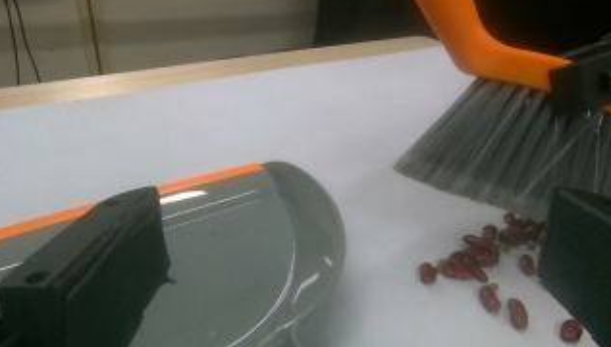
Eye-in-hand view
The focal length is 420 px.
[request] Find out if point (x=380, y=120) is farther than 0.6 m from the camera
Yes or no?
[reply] no
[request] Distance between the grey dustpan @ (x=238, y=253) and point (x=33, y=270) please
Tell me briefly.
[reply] Straight-line distance, the grey dustpan @ (x=238, y=253) to point (x=33, y=270): 0.171 m.
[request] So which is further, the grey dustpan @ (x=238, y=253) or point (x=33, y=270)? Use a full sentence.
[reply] Ranking the grey dustpan @ (x=238, y=253) and point (x=33, y=270) by depth, the farther comes out as the grey dustpan @ (x=238, y=253).
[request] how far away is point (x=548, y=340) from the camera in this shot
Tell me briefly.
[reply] Along the camera's viewing axis, point (x=548, y=340) is 0.204 m out.
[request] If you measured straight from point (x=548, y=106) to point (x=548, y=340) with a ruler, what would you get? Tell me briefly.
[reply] From point (x=548, y=106) to point (x=548, y=340) it is 0.115 m.
